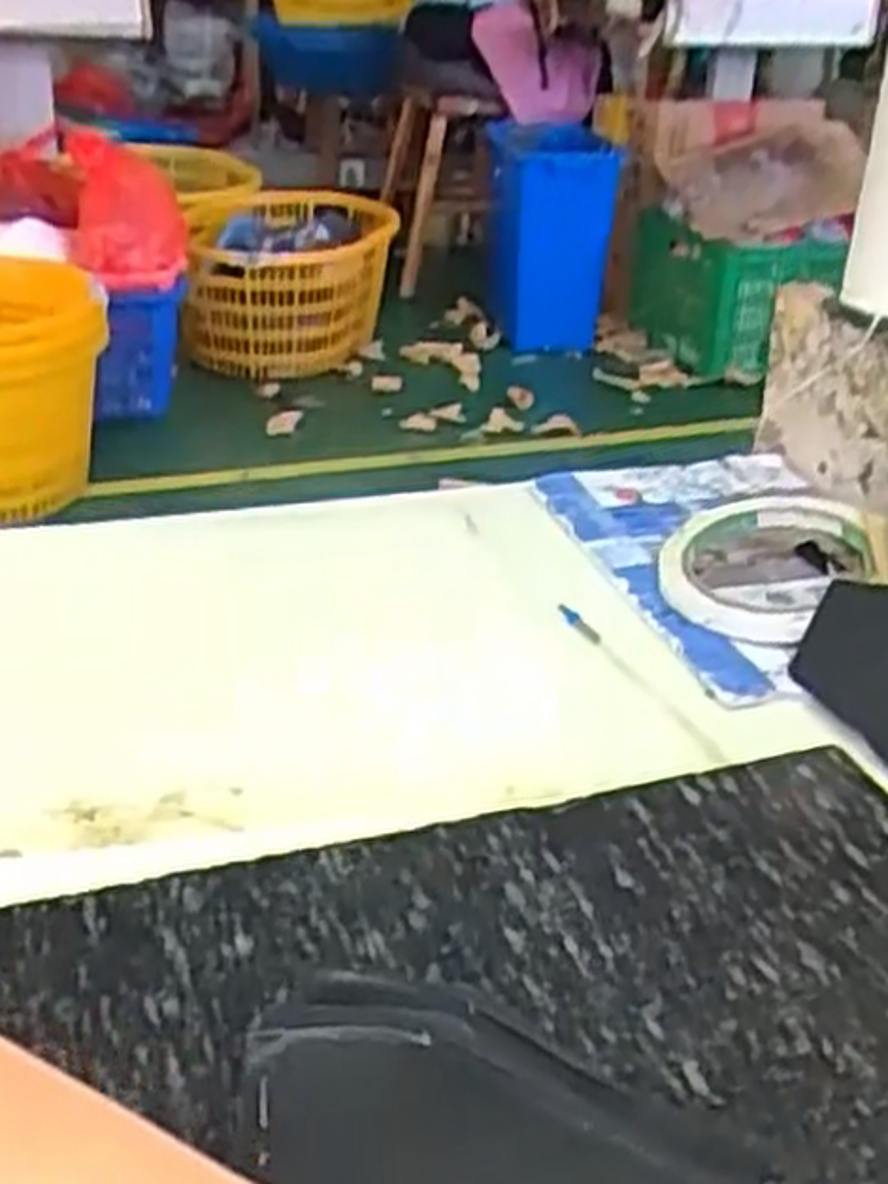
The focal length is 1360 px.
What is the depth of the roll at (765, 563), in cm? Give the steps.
Edge pixels: (657, 571), (873, 571)
True size ≈ 9.5 cm
Size in pixels = 873 - 657 = 216 px
Distance = focal length × true size / size in pixels = 1360 × 9.5 / 216 = 59.8 cm
